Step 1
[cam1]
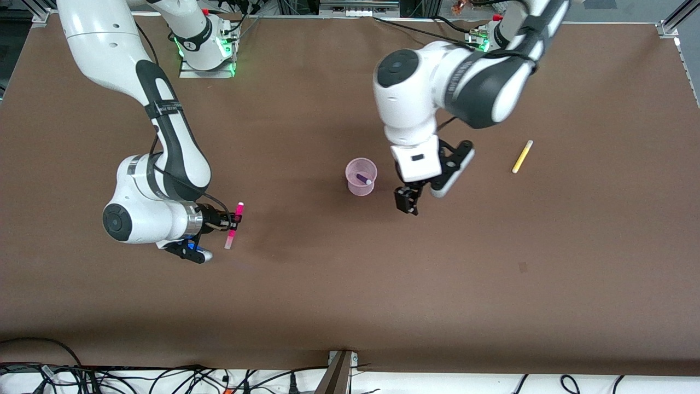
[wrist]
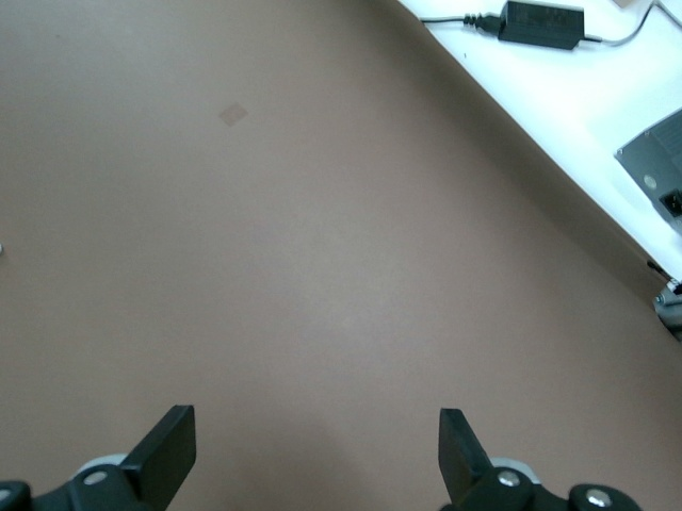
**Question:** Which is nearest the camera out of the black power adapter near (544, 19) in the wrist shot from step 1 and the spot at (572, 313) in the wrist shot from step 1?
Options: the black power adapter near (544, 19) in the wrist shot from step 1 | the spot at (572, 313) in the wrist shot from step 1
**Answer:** the spot at (572, 313) in the wrist shot from step 1

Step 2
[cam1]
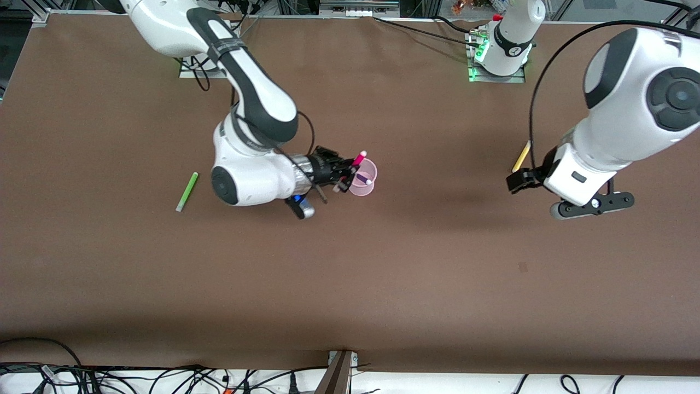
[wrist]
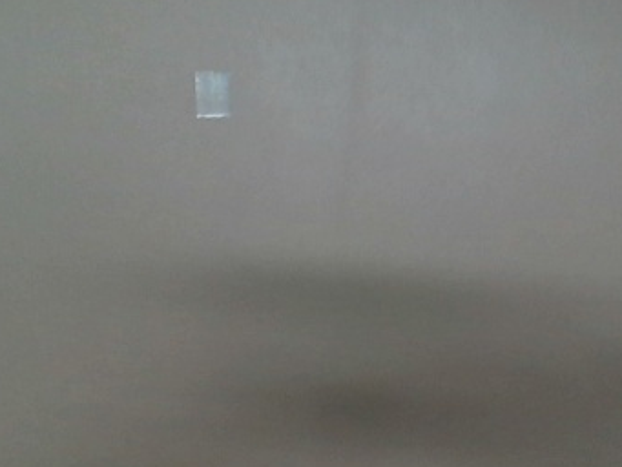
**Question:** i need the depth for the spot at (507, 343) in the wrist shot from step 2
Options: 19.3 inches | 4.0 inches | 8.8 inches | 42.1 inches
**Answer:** 19.3 inches

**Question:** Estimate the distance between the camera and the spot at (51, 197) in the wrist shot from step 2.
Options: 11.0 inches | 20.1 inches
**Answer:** 20.1 inches

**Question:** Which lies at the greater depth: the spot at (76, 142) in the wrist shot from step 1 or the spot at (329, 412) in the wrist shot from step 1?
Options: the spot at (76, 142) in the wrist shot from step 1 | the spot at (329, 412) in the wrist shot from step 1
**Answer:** the spot at (76, 142) in the wrist shot from step 1

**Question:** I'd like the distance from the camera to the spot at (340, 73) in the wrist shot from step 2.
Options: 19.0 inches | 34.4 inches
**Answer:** 19.0 inches

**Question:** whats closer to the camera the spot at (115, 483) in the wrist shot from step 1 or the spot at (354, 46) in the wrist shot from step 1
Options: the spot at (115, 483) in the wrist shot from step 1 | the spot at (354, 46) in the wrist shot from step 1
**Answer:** the spot at (115, 483) in the wrist shot from step 1

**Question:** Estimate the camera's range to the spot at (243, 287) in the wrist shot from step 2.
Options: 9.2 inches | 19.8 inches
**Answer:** 19.8 inches

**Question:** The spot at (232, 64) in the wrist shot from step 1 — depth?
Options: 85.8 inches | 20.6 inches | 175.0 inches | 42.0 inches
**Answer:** 20.6 inches

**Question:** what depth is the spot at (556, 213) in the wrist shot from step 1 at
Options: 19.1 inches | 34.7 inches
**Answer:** 19.1 inches

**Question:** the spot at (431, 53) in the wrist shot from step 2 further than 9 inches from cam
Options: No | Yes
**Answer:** Yes

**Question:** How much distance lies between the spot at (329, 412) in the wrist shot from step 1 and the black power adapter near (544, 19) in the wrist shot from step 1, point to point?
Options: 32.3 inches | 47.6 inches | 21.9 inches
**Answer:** 21.9 inches

